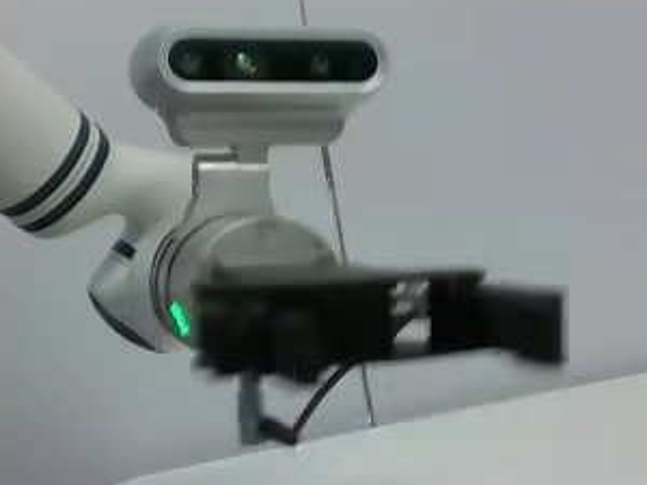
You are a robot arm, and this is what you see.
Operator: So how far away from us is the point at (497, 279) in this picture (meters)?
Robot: 0.914
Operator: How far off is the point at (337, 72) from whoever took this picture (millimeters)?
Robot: 608
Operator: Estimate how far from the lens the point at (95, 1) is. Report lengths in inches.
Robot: 33.6
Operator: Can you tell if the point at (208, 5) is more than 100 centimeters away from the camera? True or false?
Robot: false
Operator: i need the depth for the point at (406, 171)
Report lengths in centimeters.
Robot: 89.6
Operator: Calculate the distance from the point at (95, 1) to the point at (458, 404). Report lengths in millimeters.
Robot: 371
